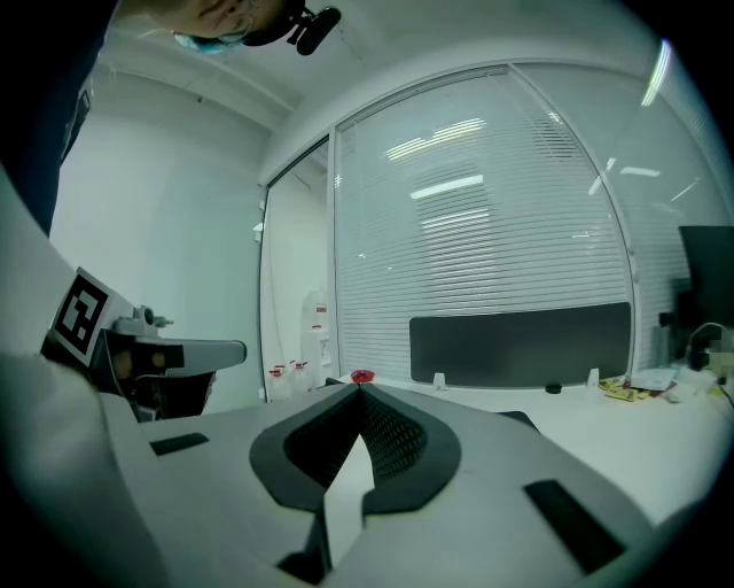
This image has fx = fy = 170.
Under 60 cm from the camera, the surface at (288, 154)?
no
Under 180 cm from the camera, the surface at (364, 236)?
yes
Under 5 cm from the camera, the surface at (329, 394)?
no
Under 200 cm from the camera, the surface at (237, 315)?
yes
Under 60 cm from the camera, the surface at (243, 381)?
no
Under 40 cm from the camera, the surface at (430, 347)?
no
